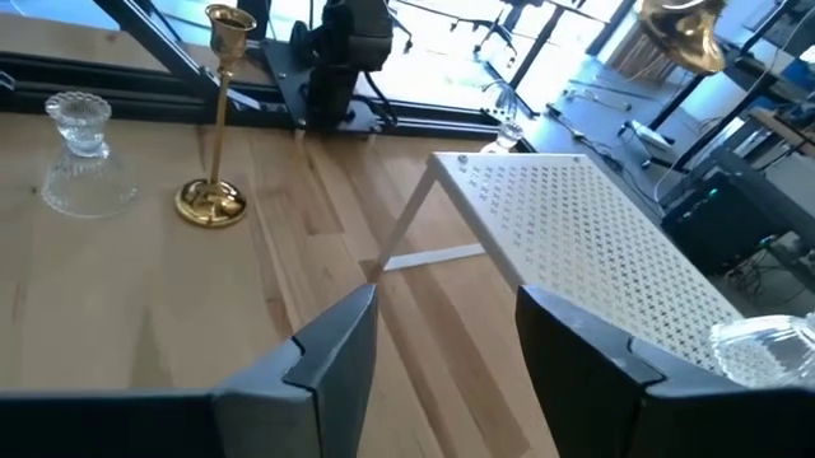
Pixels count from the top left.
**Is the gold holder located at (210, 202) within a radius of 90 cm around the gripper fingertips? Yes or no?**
Yes

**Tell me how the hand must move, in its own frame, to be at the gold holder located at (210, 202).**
Left 21.2 cm; down 6.1 cm; forward 29.0 cm

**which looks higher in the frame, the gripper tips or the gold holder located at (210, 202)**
The gold holder located at (210, 202)

